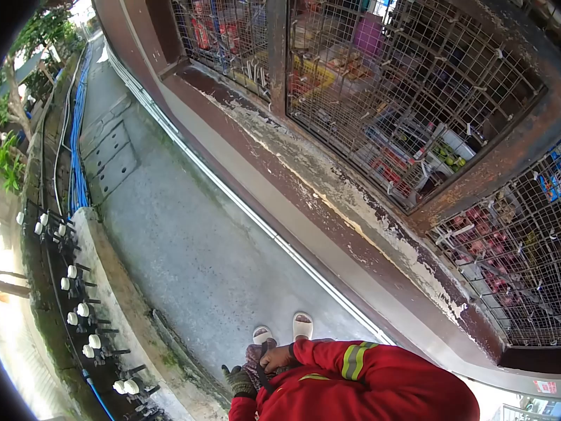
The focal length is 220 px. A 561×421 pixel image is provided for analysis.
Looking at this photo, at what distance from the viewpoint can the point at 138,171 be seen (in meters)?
1.80

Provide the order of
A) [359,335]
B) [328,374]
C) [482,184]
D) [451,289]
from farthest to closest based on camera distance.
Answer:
[359,335]
[328,374]
[451,289]
[482,184]

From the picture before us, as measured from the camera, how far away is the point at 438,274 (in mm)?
359

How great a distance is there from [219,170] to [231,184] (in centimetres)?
15.6

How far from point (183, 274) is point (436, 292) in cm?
153.8

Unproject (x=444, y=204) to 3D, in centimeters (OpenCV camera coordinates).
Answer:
(26.1, -1.2, 27.2)

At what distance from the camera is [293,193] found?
560mm

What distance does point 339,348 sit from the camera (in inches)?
16.24

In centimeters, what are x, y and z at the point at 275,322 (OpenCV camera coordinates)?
(-4.5, 73.4, 129.0)

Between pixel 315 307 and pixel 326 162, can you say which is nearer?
pixel 326 162

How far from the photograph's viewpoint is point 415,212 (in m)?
0.35

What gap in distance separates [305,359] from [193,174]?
5.014ft

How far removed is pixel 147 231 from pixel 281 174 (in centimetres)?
155.1

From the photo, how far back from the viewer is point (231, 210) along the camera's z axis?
146.1 centimetres

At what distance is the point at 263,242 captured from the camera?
1.37 m

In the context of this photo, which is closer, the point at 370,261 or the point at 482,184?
the point at 482,184

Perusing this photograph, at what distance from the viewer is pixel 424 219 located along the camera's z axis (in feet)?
1.10

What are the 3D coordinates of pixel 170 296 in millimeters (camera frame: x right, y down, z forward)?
(-835, 634, 1371)

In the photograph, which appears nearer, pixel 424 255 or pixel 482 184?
pixel 482 184

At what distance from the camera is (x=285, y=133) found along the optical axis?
0.48 meters

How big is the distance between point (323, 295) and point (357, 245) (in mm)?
866

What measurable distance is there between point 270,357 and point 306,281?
78.3cm

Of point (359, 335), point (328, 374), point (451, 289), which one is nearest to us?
point (451, 289)
